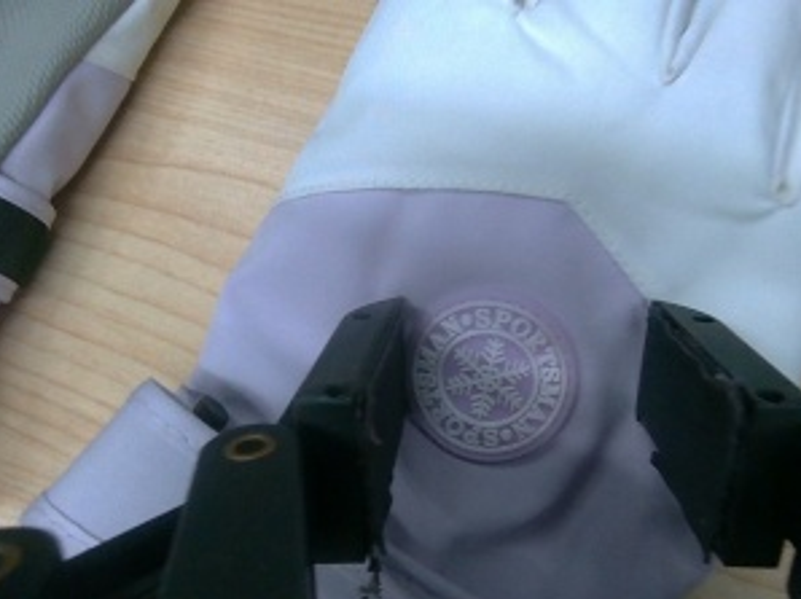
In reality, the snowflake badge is 27 mm wide.
